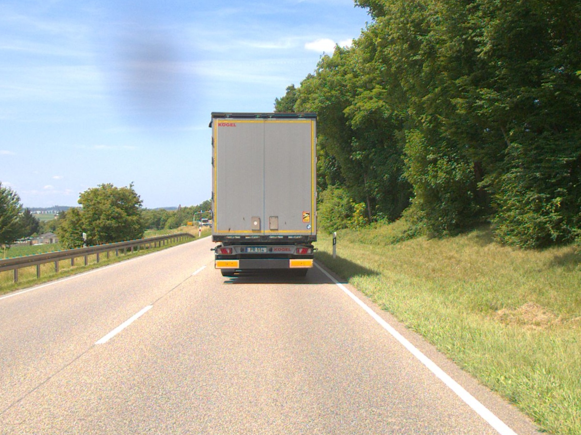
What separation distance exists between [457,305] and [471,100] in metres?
12.5

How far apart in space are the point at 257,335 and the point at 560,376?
419cm

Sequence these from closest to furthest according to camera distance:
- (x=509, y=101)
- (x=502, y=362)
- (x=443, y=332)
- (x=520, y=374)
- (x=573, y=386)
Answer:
(x=573, y=386), (x=520, y=374), (x=502, y=362), (x=443, y=332), (x=509, y=101)

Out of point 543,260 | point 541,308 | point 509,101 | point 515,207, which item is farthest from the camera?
point 515,207

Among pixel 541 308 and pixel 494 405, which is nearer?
pixel 494 405

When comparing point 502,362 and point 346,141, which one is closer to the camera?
point 502,362

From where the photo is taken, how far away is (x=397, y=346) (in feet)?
29.6

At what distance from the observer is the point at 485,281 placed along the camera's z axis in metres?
18.8

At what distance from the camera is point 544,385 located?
20.8 ft

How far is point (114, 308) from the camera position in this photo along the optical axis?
12.9m

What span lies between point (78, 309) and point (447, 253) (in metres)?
18.6

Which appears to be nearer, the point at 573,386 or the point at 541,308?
the point at 573,386

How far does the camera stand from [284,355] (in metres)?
8.28

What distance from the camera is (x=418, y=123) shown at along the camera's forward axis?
3553cm

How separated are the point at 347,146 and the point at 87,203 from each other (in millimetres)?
19642

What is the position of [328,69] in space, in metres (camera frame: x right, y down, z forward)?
(2.81, -10.36, 53.45)

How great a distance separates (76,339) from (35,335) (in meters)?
0.91

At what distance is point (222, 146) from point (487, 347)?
10.0m

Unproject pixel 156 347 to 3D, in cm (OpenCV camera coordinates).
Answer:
(-161, 148, 868)

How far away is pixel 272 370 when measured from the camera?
737cm

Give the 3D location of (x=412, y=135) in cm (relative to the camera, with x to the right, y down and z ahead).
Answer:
(597, -382, 3569)

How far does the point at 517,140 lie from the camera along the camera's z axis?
78.3ft

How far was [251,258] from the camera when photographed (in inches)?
702
